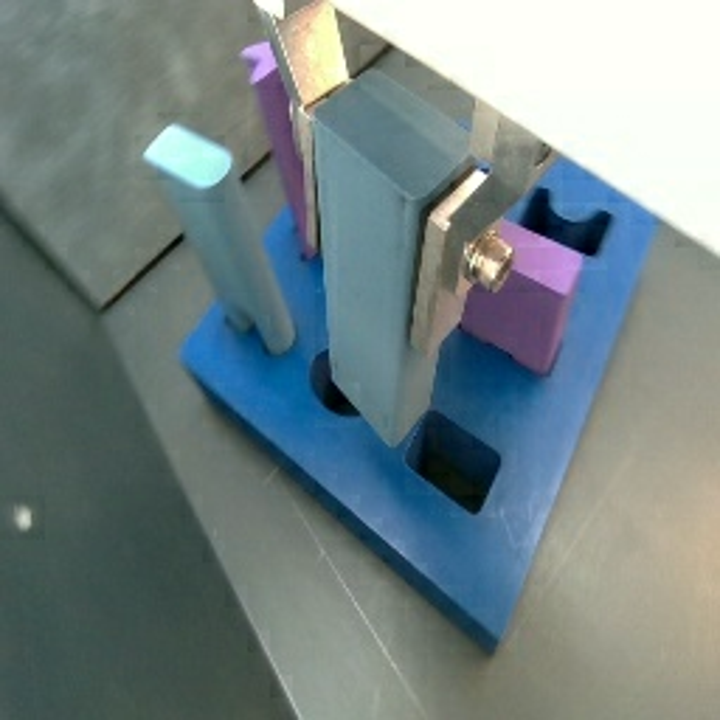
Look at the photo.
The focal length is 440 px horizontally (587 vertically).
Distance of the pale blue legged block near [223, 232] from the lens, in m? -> approx. 0.215 m
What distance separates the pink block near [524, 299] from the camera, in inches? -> approx. 8.4 in
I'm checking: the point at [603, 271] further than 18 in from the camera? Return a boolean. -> false
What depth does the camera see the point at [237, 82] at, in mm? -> approx. 426 mm
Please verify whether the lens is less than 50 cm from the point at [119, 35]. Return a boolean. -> true
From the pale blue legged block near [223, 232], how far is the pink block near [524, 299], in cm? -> approx. 14.9 cm
